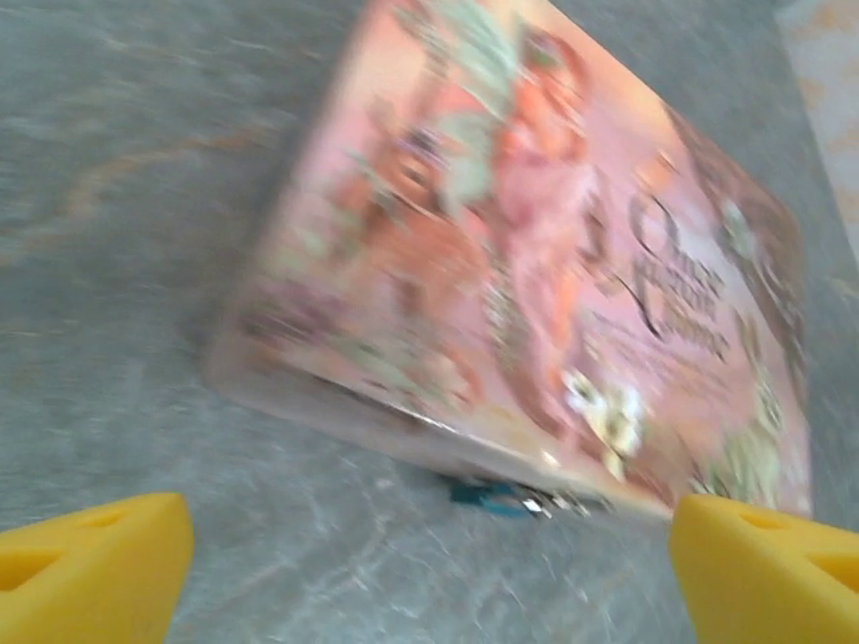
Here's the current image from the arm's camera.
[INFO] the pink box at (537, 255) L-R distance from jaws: right: 3.5 cm
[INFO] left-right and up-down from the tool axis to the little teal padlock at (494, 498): right: 2.5 cm and down: 7.5 cm
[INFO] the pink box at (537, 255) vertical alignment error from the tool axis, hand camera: up: 1.6 cm
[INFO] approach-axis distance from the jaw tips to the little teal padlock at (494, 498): 8.2 cm
